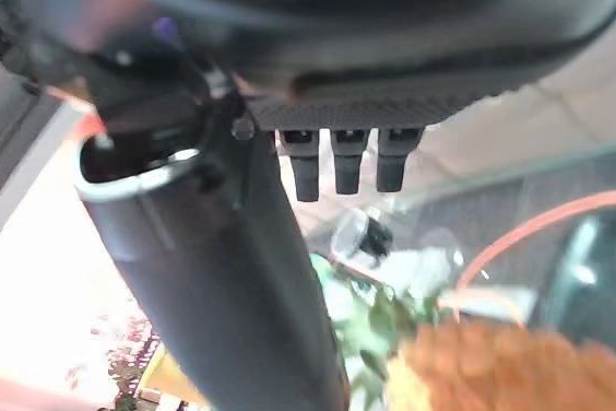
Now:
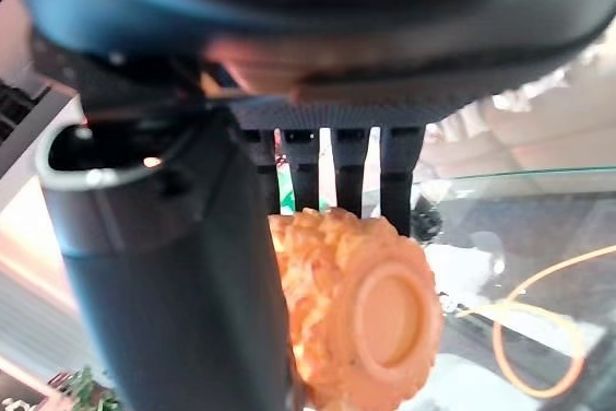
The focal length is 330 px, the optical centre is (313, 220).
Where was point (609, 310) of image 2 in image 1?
[539, 273]
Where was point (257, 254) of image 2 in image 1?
on the gripper
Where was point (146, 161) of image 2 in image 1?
moved
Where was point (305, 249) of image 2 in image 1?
hidden
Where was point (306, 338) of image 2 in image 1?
hidden
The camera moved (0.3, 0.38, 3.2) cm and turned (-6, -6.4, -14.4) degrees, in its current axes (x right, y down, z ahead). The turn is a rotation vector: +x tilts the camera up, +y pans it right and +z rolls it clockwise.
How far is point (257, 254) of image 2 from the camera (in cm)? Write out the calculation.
Same point in image 1: it moves with the camera, so can't triangulate
Depth by eye: about 6.5 cm
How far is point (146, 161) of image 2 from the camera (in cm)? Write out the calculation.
Same point in image 1: it moved, so can't triangulate
Depth by eye: about 5.1 cm
